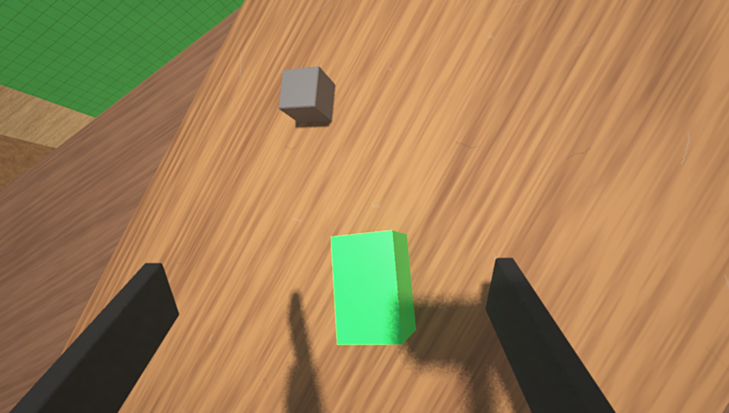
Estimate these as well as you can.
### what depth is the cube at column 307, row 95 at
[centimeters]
It's roughly 19.2 cm from the lens.

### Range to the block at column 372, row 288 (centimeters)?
Somewhere near 15.7 cm.

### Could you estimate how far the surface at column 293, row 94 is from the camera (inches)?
7.7 in.

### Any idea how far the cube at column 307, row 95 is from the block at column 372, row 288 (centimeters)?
11.1 cm

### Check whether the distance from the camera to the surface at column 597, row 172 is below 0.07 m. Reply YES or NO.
NO.

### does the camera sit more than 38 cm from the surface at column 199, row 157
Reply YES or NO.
NO.

